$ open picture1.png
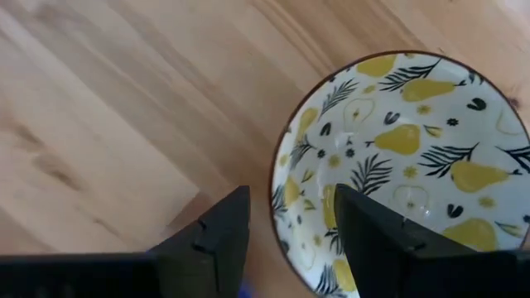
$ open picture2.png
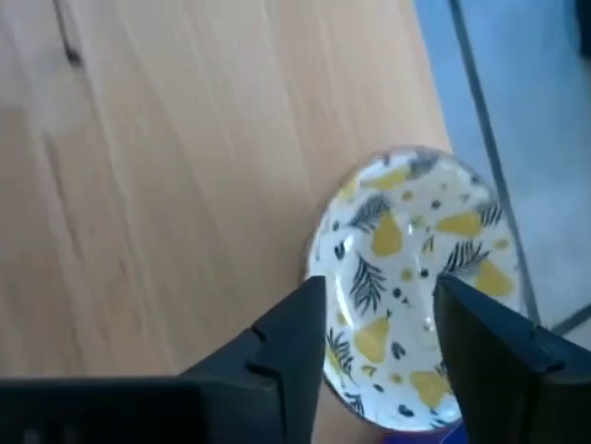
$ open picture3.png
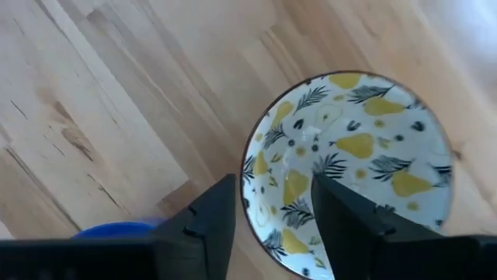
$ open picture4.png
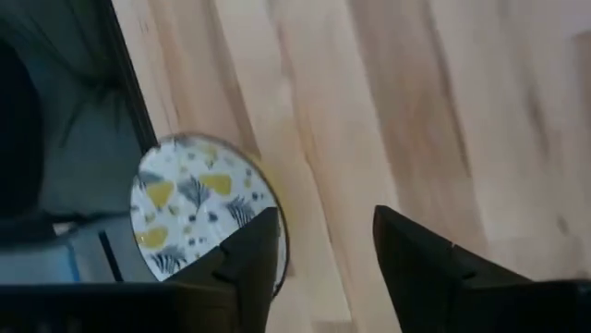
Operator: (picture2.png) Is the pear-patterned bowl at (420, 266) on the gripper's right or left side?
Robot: right
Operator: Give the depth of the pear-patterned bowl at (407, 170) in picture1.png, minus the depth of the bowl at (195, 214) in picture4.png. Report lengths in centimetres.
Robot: -5.2
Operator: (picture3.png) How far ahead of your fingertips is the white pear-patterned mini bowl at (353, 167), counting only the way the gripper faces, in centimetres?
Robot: 6.0
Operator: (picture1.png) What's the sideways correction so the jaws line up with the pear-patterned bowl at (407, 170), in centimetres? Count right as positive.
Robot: 6.6
